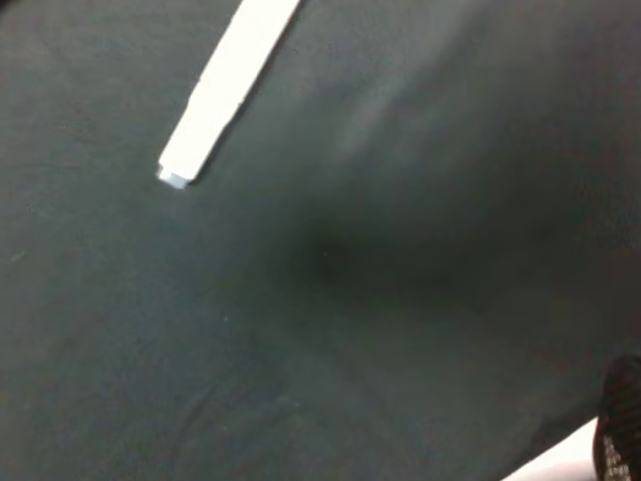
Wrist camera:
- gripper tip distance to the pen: 16.3 centimetres
